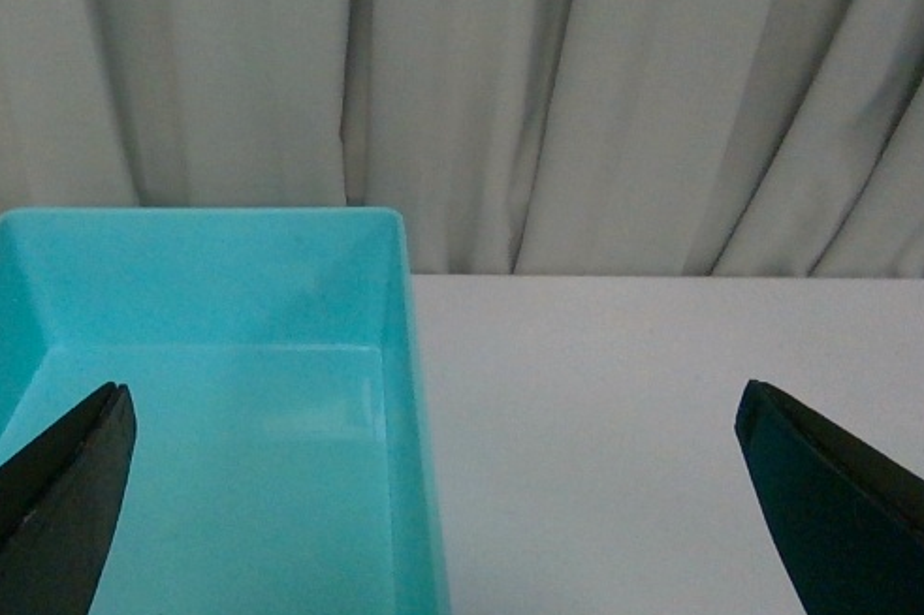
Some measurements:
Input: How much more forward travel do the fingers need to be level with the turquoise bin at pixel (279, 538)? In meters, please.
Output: around 0.167 meters
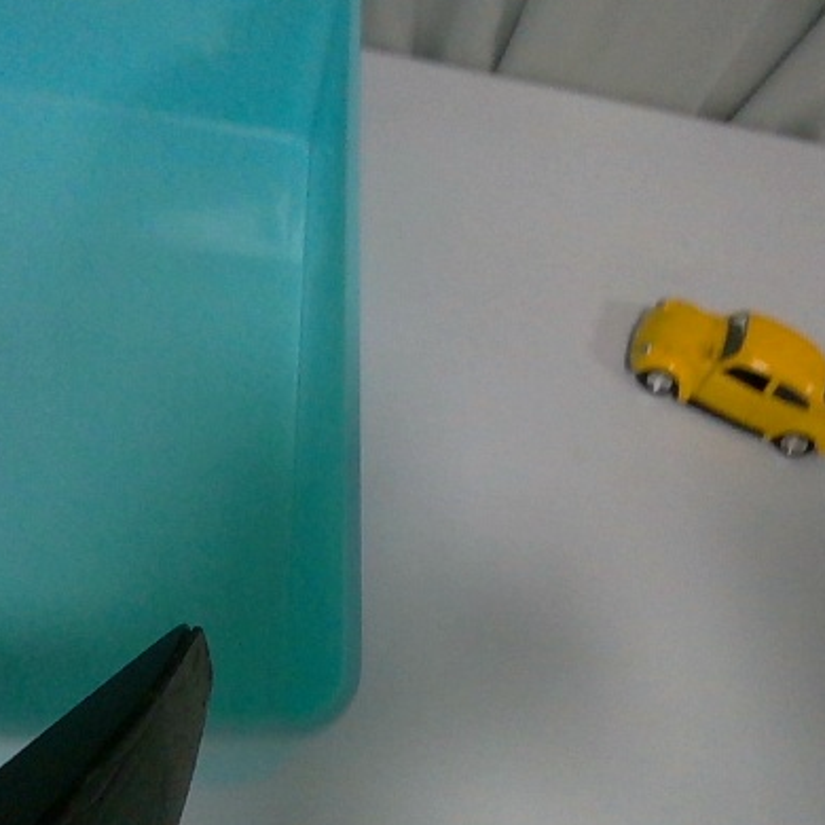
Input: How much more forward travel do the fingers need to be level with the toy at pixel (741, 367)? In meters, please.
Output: around 0.261 meters
